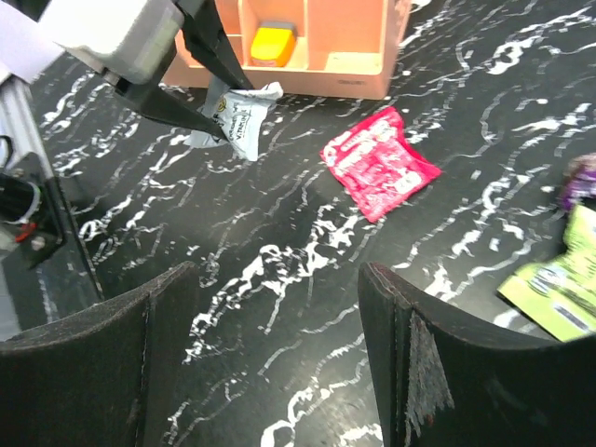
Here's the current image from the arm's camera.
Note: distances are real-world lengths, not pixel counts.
distance from the point at <155, 90> to the point at <566, 331> is roughly 342 millimeters
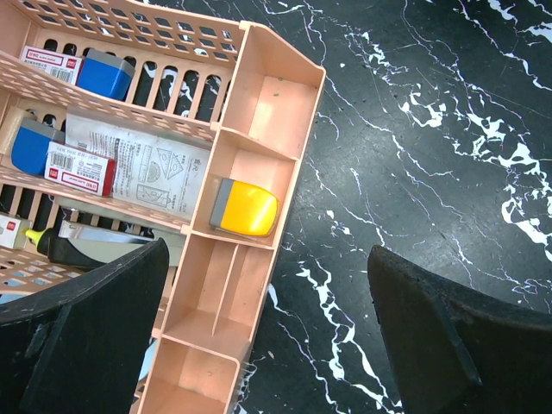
distance from the point at <138, 348> to the point at <316, 343> is roughly 235 millimeters
